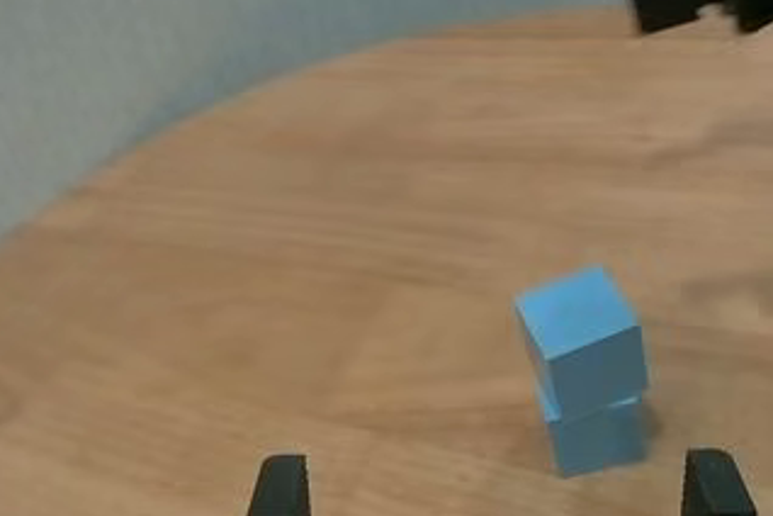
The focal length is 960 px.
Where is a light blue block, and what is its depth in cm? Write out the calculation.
Pixel: (579, 320)
Edges: (562, 278), (608, 406)
Span in pixels = sqrt((608 - 562)^2 + (406 - 278)^2) = 136 px
Real span ≈ 4.2 cm
Distance = focal length * real span / span in pixels = 960 * 4.2 / 136 = 29.6 cm
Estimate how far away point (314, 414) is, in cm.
36.5
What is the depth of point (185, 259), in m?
0.46
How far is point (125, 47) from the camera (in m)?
0.55
